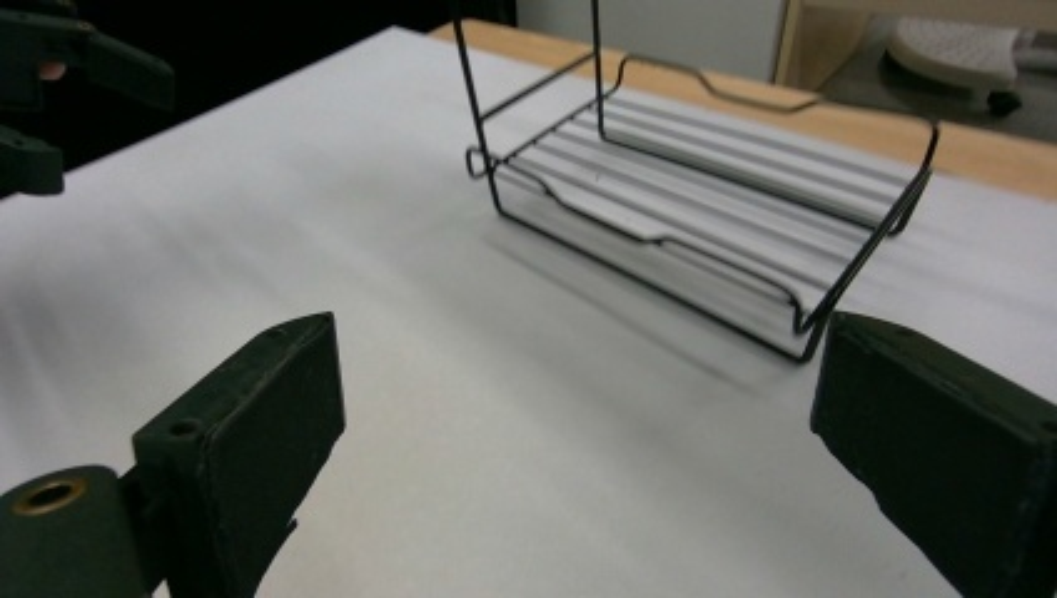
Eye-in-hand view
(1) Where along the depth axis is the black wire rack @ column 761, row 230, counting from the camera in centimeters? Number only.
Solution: 30.2
